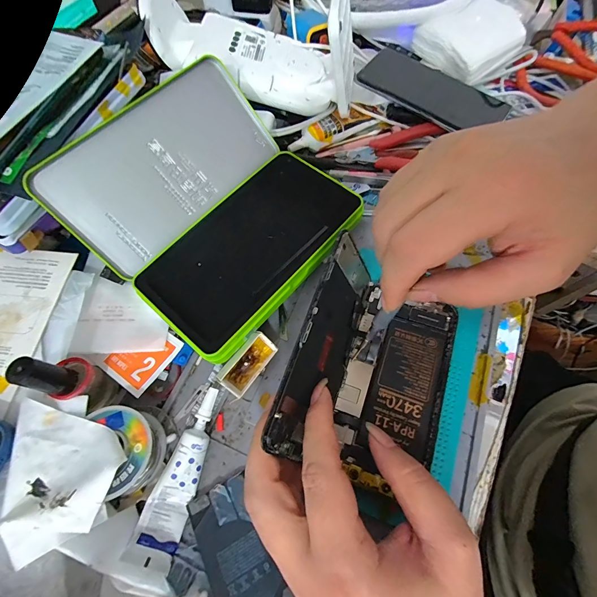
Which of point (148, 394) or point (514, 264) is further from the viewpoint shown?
point (148, 394)

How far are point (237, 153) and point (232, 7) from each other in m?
0.282

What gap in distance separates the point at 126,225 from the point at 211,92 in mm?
142

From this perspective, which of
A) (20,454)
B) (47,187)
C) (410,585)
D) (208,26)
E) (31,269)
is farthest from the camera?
(208,26)

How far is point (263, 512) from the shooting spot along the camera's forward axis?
0.153 metres

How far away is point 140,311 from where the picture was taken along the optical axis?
26.2 centimetres

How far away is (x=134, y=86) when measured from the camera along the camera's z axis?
0.932 feet

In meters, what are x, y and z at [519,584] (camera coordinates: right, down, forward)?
(0.219, 0.284, 0.313)

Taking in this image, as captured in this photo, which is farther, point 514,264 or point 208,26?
point 208,26

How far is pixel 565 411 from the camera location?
0.384 m

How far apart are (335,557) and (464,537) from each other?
6.1 centimetres

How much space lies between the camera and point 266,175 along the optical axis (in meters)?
0.299

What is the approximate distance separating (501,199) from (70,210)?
283 millimetres

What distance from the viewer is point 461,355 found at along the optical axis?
0.795 ft

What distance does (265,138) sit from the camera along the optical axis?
1.028ft

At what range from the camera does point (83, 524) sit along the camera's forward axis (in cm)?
17.7

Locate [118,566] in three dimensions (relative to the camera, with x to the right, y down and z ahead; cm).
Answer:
(-10.4, 15.4, 18.1)

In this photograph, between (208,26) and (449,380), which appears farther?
(208,26)

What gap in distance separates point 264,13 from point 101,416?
1.693ft

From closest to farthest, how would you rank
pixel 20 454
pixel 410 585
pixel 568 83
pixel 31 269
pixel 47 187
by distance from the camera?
pixel 410 585
pixel 20 454
pixel 47 187
pixel 31 269
pixel 568 83

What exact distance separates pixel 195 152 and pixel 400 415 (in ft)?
0.911

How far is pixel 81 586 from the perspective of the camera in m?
0.181

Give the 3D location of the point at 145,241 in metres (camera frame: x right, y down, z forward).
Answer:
(-0.133, -0.050, 0.273)
